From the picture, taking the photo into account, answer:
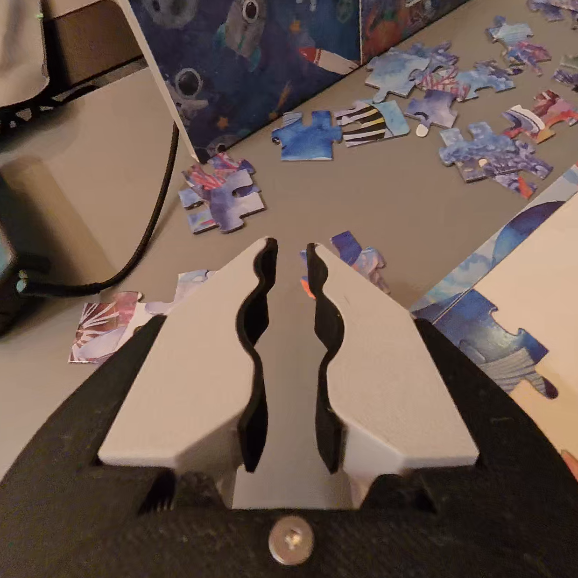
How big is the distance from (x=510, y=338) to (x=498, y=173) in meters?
0.11

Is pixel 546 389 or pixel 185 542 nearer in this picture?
pixel 185 542

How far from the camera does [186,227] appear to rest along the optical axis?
0.23 meters

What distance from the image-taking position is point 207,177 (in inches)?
9.78

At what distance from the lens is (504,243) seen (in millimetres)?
214

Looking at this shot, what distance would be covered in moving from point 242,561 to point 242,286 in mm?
69

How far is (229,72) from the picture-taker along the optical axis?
227 millimetres

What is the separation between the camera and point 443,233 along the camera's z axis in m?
0.22

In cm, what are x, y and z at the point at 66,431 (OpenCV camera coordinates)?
(-4.0, 2.6, 7.0)

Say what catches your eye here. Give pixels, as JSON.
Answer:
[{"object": "grey worktop", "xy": [39, 414]}]

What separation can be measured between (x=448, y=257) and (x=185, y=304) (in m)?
0.17

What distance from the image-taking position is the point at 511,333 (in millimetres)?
192

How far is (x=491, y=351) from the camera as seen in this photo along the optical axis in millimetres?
188

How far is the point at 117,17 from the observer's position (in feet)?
1.10

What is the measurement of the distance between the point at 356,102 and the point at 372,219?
102 mm

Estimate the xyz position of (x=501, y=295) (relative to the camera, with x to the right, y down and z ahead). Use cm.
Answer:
(11.7, 0.3, 20.1)
